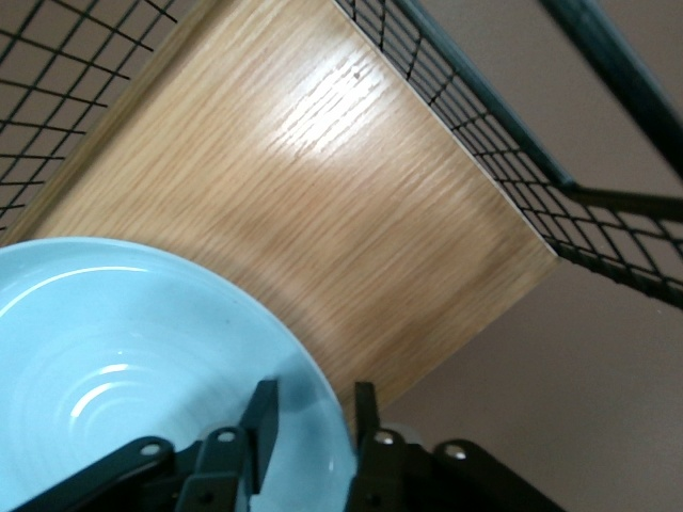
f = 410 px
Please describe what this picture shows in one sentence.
A black robotic gripper is positioned at a light blue dish beside a wooden board, with dark wire mesh visible on both sides.

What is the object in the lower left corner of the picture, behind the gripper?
A light blue dish

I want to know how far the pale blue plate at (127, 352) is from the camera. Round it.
Approx. 0.16 meters.

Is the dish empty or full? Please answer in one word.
Empty

